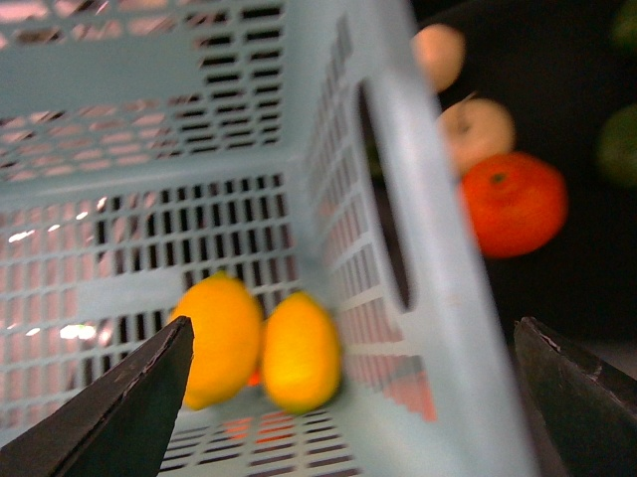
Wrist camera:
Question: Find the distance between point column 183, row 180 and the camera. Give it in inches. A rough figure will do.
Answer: Close to 13 inches.

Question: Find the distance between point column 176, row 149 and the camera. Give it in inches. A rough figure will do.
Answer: Close to 12 inches.

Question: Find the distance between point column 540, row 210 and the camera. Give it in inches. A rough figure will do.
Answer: Close to 12 inches.

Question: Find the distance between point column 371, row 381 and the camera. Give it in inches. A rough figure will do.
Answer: Close to 9 inches.

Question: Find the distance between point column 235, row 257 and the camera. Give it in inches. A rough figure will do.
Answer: Close to 13 inches.

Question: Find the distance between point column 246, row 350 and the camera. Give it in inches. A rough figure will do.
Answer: Close to 10 inches.

